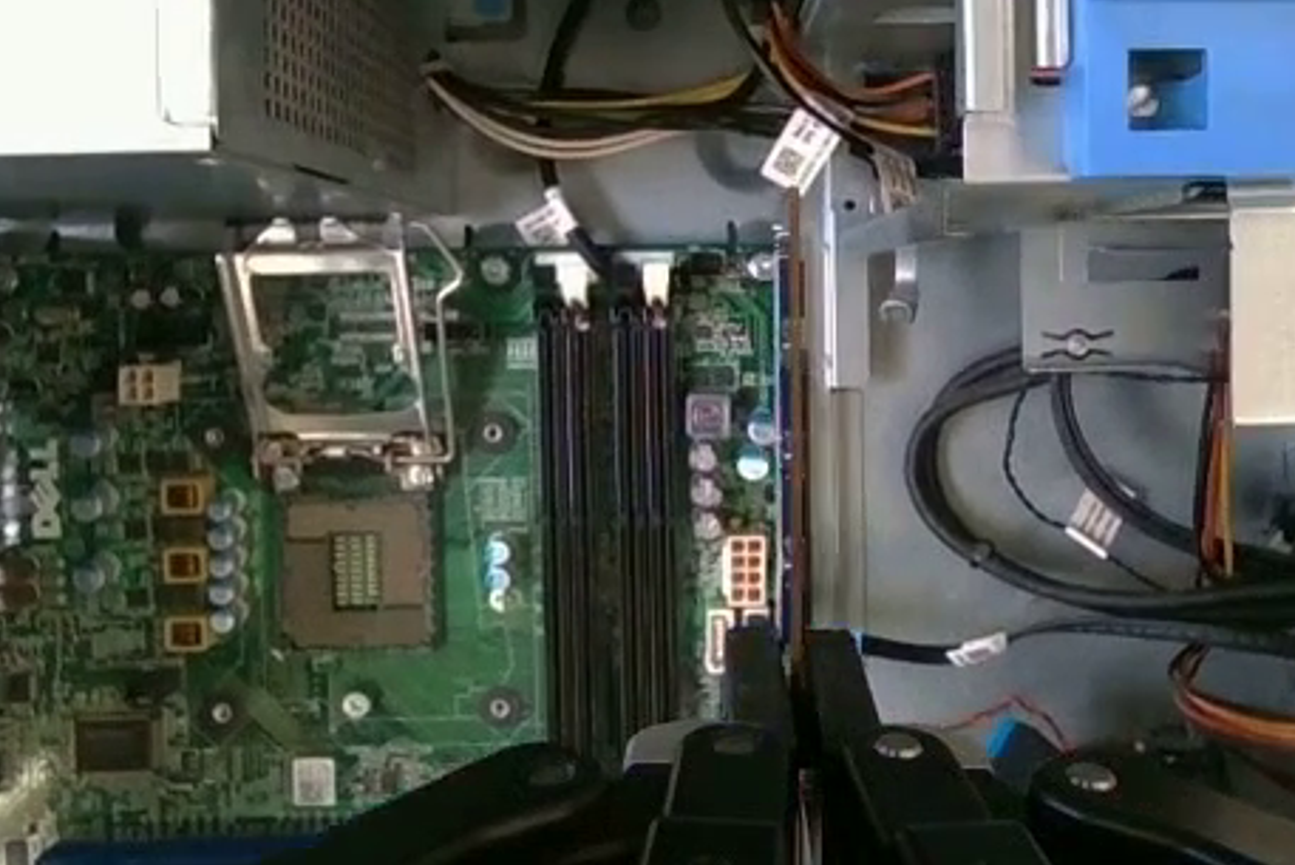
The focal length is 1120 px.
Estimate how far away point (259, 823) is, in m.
0.304
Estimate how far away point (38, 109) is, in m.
0.157
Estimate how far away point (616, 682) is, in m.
0.299
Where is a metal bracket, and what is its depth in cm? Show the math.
Location: (403, 438)
Edges: (236, 353), (446, 353)
Size in the image = 446 - 236 = 210 px
Real size ≈ 5.3 cm
Distance from the camera = focal length × real size / size in the image = 1120 × 5.3 / 210 = 28.3 cm
